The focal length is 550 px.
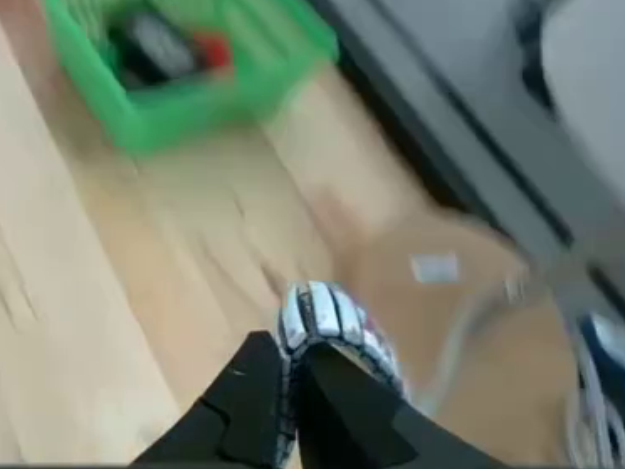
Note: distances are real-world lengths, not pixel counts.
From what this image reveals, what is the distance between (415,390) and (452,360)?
2.8 cm

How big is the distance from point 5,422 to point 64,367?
0.112ft

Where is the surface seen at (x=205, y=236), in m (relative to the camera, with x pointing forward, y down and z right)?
(0.308, 0.001, -0.061)

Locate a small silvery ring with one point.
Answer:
(321, 315)

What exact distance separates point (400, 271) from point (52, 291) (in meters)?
0.184

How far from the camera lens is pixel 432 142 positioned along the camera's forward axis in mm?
409

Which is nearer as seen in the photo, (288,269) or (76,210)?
(76,210)

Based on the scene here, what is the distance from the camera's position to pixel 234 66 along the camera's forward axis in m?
0.396

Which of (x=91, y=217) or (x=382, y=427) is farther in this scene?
(x=91, y=217)

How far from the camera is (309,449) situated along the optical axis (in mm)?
86

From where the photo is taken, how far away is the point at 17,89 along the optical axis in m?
0.307

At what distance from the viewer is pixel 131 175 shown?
309 mm

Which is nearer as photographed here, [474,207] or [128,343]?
[128,343]

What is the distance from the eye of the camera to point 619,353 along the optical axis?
0.352 meters

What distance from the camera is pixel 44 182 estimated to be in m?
0.283

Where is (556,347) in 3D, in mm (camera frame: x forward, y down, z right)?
(319, 63, 133)

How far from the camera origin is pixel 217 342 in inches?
10.90

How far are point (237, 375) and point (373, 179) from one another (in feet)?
1.039
